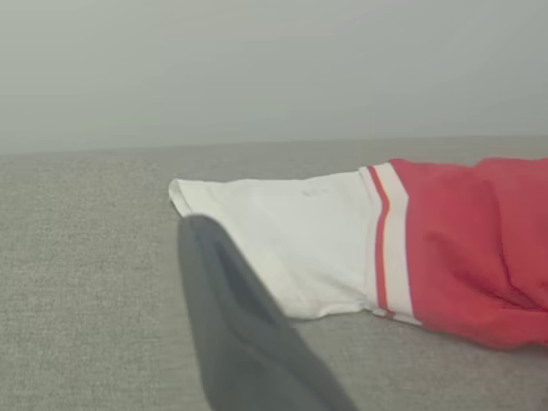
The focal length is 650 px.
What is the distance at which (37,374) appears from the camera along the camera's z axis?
262 mm

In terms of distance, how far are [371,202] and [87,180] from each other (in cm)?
17.9

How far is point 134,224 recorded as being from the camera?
1.223ft

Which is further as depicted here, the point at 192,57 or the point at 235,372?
the point at 192,57

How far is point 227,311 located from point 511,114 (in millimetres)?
721

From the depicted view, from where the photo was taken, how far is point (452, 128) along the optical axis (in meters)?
0.750

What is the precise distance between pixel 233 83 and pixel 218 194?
29.9cm

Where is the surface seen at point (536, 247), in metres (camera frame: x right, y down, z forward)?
(0.108, 0.018, 0.319)

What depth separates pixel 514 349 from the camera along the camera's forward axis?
0.310 meters

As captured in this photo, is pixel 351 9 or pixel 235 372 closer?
pixel 235 372

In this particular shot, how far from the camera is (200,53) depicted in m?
0.649

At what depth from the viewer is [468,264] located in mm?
321

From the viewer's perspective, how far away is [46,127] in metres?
0.654

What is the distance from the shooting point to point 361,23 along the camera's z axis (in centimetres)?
67.0

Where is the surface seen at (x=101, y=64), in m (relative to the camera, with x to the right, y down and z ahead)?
(-0.171, -0.144, 0.632)

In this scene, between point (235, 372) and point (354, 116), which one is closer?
point (235, 372)

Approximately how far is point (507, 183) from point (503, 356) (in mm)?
88

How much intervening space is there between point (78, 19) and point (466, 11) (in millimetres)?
372

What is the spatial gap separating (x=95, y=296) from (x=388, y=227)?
14.9 centimetres

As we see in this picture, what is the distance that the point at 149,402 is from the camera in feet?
0.849

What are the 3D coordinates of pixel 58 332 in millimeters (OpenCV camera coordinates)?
(-97, 59, 286)
